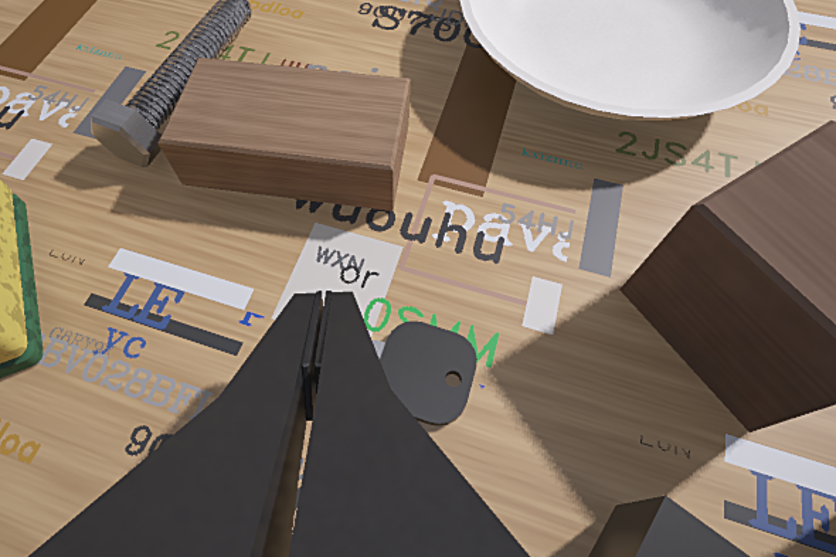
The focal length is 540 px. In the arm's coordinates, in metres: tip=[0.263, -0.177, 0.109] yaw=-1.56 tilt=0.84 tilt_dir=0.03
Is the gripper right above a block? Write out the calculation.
Block: at (289, 132)
Going straight down, the gripper lands at: (333, 341)
Offset right in the picture: about -0.009 m
Offset up in the picture: about 0.053 m
Picture right, in the arm's axes = (cos(yaw), sin(yaw)) = (cos(-1.56), sin(-1.56)) = (0.011, -1.000)
Picture up, in the arm's axes = (-sin(yaw), cos(yaw)) = (1.000, 0.011)
Move = offset right * picture right + offset up * picture up = -0.009 * (0.011, -1.000) + 0.053 * (1.000, 0.011) = (0.053, 0.010) m
Target = tip + move = (0.263, -0.177) + (0.053, 0.010) = (0.316, -0.167) m
Distance to move = sqrt(0.053^2 + 0.010^2) = 0.054 m
Lined up (within 0.02 m)? 0.054 >= 0.02, so no
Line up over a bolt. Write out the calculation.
Bolt: at (166, 85)
Going straight down, the gripper lands at: (333, 341)
Offset right in the picture: about -0.051 m
Offset up in the picture: about 0.083 m
Picture right, in the arm's axes = (cos(yaw), sin(yaw)) = (cos(-1.56), sin(-1.56)) = (0.011, -1.000)
Picture up, in the arm's axes = (-sin(yaw), cos(yaw)) = (1.000, 0.011)
Move = offset right * picture right + offset up * picture up = -0.051 * (0.011, -1.000) + 0.083 * (1.000, 0.011) = (0.082, 0.052) m
Target = tip + move = (0.263, -0.177) + (0.082, 0.052) = (0.345, -0.125) m
Distance to move = sqrt(0.082^2 + 0.052^2) = 0.097 m
Lined up already (within 0.02 m)? 0.097 >= 0.02, so no
